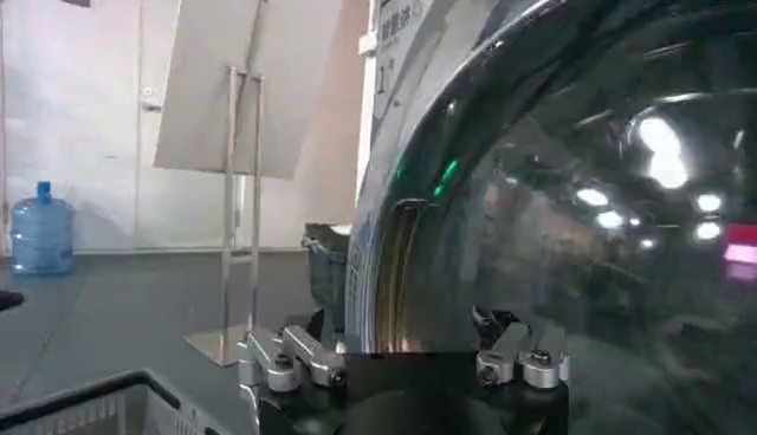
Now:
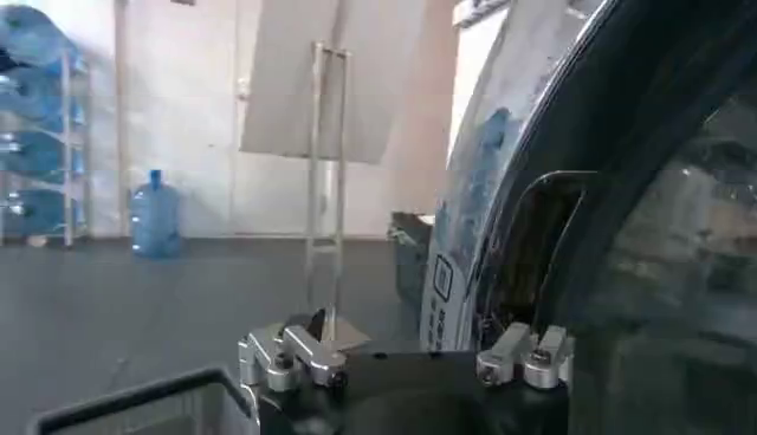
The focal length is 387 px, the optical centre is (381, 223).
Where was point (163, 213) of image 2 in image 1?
[54, 229]
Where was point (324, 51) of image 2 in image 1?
[239, 74]
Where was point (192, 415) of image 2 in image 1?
[117, 416]
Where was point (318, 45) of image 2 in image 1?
[233, 68]
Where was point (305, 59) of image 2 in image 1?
[220, 81]
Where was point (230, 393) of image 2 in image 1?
[157, 393]
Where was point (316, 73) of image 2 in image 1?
[231, 94]
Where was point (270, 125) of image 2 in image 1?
[185, 142]
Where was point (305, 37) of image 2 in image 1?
[220, 61]
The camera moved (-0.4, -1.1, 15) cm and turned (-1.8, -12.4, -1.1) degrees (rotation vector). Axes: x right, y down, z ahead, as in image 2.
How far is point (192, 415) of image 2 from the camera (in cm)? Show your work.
Match in image 1: (117, 416)
Lens distortion: small
Without the rotation = (117, 416) rotated by (1.8, 12.4, 1.1) degrees = (225, 377)
Disparity in y = 377 - 415 = -38 px
Pixels from centre = 377 - 223 = 154 px
Depth = (focal length · move down - pixels from centre · move ahead) / disparity = (387 · (-1.1) - 154 · 15) / (-38) = (-425.7 - 2310) / (-38) = -2735.7 / (-38) = 72.0 cm
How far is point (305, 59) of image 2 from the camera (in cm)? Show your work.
Match in image 1: (220, 81)
Lens distortion: small
Without the rotation = (220, 81) rotated by (1.8, 12.4, 1.1) degrees = (313, 74)
Disparity in y = 74 - 59 = 15 px
Pixels from centre = 74 - 223 = -149 px
Depth = (focal length · move down - pixels from centre · move ahead) / disparity = (387 · (-1.1) - (-149) · 15) / 15 = (-425.7 - (-2235)) / 15 = 1809.3 / 15 = 120.6 cm
